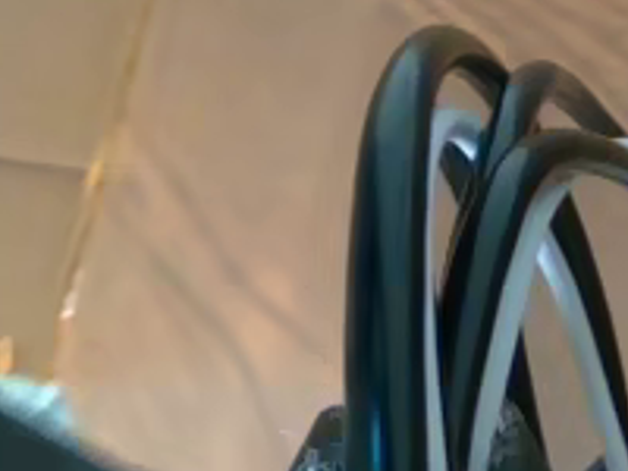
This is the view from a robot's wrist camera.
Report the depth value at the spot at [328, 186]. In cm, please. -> 57.0cm
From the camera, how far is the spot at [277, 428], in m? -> 0.593m
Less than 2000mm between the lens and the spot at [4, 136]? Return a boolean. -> True
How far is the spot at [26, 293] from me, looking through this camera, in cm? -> 96.4cm
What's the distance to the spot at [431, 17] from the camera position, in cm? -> 49.7cm
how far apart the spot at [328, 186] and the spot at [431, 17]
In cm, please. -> 12.0cm
